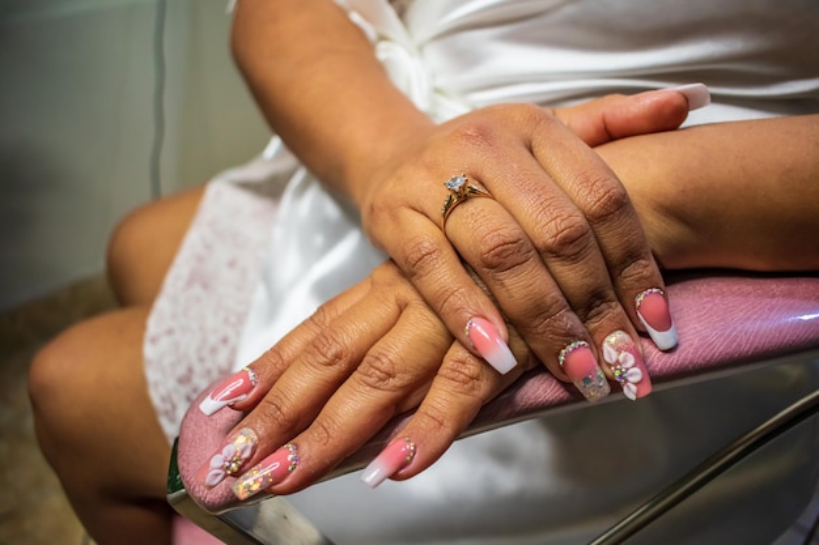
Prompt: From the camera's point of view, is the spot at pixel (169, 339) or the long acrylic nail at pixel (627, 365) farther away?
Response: spot at pixel (169, 339)

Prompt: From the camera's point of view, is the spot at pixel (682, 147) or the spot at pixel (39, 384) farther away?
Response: spot at pixel (39, 384)

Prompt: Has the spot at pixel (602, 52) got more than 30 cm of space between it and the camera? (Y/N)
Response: Y.

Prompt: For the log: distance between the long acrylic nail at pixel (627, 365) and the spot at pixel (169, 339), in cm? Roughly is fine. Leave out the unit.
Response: 26

